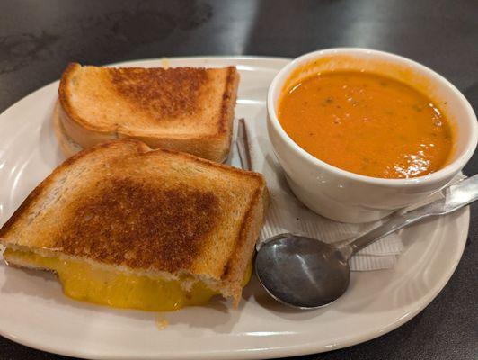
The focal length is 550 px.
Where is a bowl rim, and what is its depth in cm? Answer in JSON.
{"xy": [360, 177], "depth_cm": 24.3}
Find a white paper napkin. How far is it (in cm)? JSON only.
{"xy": [305, 217], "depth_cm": 28.9}
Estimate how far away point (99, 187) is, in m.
0.29
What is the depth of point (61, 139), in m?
0.32
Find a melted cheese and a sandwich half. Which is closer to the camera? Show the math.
Melted cheese: at (119, 284), depth ≈ 26.5 cm
Sandwich half: at (148, 108), depth ≈ 32.6 cm
Depths: 26.5 < 32.6
Answer: melted cheese
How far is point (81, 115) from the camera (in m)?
0.31
